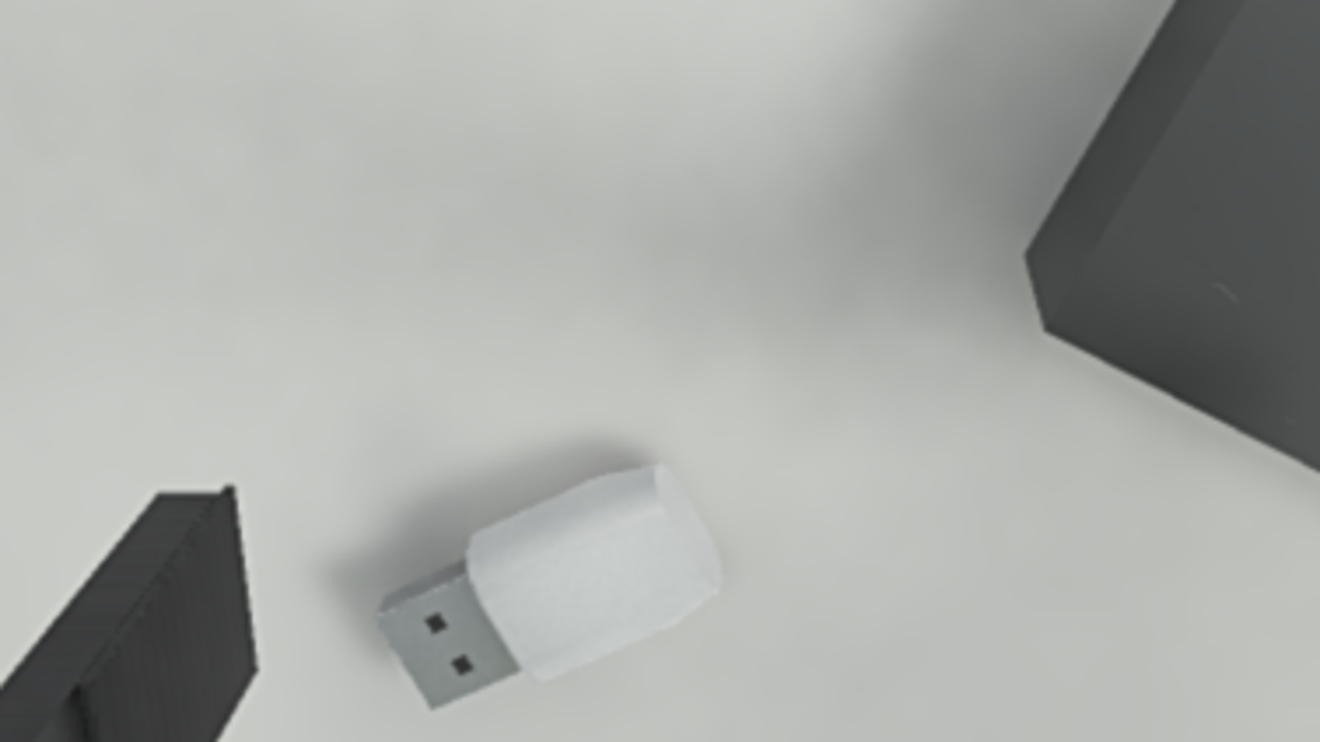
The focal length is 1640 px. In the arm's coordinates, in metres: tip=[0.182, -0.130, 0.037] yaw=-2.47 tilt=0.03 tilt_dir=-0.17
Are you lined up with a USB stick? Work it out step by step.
USB stick: at (554, 586)
Going straight down, the gripper lands at: (853, 387)
Gap right in the picture ≈ -0.029 m
Gap up in the picture ≈ -0.016 m
Picture right, in the arm's axes = (cos(yaw), sin(yaw)) = (cos(-2.47), sin(-2.47)) = (-0.783, -0.622)
Picture up, in the arm's axes = (-sin(yaw), cos(yaw)) = (0.622, -0.783)
Move = gap right × picture right + gap up × picture up = -0.029 × (-0.783, -0.622) + (-0.016) × (0.622, -0.783) = (0.013, 0.031) m
Target = tip + move = (0.182, -0.130) + (0.013, 0.031) = (0.195, -0.099) m
Distance to move = √(0.013² + 0.031²) = 0.034 m
Lined up (within 0.02 m)? 0.034 ≥ 0.02, so no
